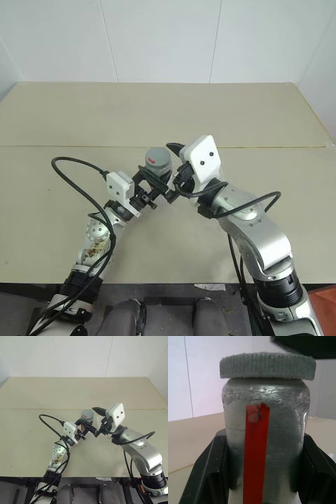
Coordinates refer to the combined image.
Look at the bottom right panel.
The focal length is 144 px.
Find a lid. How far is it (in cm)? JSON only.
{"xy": [267, 366], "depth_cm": 5.6}
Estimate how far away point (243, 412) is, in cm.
6.1
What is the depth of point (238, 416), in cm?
6.3
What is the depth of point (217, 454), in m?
0.065
